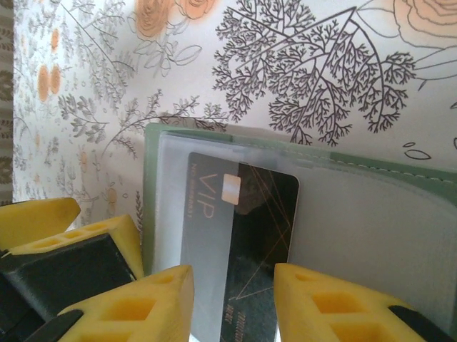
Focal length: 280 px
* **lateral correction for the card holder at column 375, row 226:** Right
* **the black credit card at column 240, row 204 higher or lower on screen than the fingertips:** Higher
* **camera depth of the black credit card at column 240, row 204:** 11 centimeters
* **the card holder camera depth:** 8 centimeters
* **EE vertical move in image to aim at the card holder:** Up
